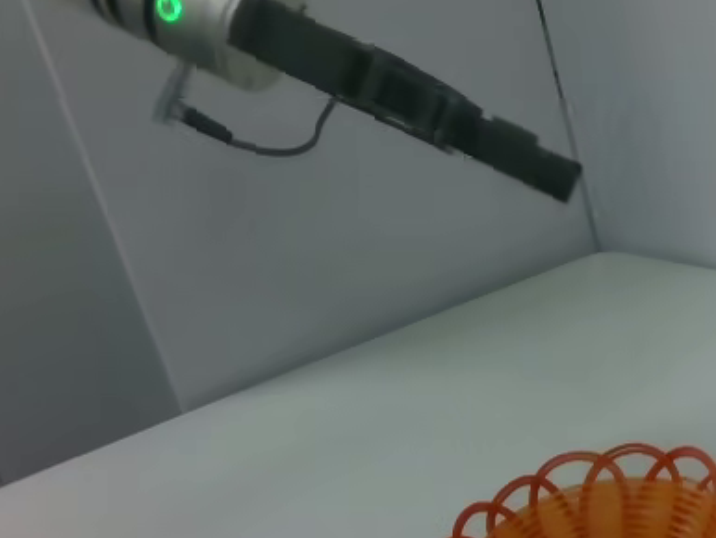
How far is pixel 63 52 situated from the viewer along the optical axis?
85.3 cm

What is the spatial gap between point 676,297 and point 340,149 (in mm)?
296

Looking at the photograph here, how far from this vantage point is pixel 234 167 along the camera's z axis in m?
0.901

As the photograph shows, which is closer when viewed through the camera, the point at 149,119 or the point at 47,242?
the point at 149,119

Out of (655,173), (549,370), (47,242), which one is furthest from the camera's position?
(47,242)

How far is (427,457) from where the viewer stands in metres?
0.667

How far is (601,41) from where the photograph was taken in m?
0.877

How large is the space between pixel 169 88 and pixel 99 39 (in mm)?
60

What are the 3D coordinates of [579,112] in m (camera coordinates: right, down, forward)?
(0.188, -0.134, 0.949)

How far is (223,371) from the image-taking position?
3.032 feet

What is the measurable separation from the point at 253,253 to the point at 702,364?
38.8 centimetres

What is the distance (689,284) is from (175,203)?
1.314 ft

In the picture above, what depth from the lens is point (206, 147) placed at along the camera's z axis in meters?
0.892

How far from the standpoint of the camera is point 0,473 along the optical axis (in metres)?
1.116

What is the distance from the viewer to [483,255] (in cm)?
97.3

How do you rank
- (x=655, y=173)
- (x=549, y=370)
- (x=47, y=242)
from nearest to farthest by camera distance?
(x=549, y=370)
(x=655, y=173)
(x=47, y=242)

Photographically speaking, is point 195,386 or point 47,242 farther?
point 47,242

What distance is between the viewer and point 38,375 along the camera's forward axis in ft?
3.643

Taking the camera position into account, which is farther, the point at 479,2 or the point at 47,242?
the point at 47,242

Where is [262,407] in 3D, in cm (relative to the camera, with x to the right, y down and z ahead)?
(-7.2, 10.5, 85.8)

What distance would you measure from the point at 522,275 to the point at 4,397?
0.509 metres

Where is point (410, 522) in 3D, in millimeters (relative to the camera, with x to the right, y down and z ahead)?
(28, 134, 589)

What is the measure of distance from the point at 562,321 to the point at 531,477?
0.365 m
